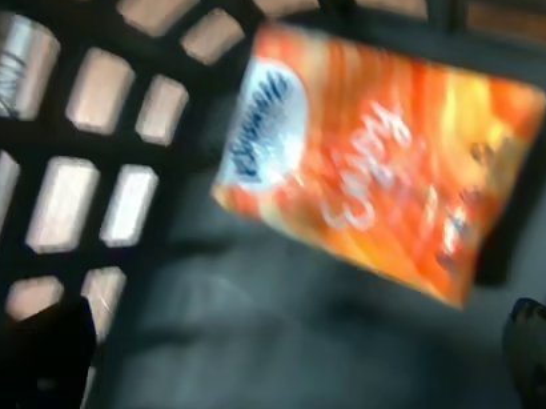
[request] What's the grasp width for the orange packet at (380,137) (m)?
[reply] ~0.071 metres
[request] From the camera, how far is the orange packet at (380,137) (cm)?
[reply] ~10.4 centimetres
